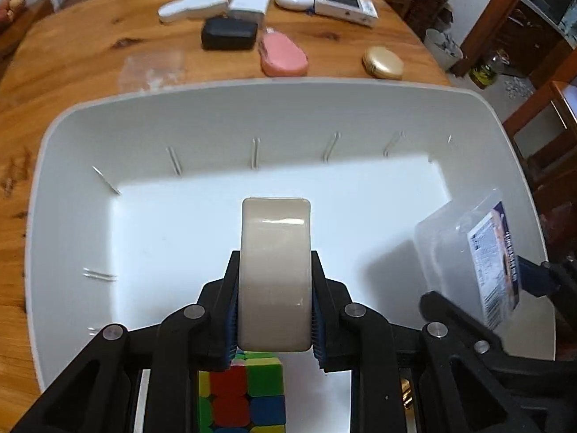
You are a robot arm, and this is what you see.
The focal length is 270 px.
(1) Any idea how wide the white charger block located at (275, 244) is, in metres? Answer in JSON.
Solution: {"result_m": 0.022}
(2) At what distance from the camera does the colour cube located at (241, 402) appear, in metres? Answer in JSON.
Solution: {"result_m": 0.100}
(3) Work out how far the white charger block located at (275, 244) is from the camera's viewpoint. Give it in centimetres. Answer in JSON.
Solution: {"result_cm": 8.5}
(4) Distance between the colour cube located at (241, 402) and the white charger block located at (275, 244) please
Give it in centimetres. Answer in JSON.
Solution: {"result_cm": 8.7}
